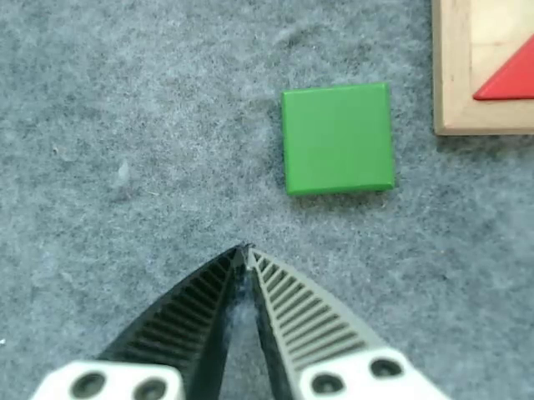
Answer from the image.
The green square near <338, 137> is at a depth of 5 inches.
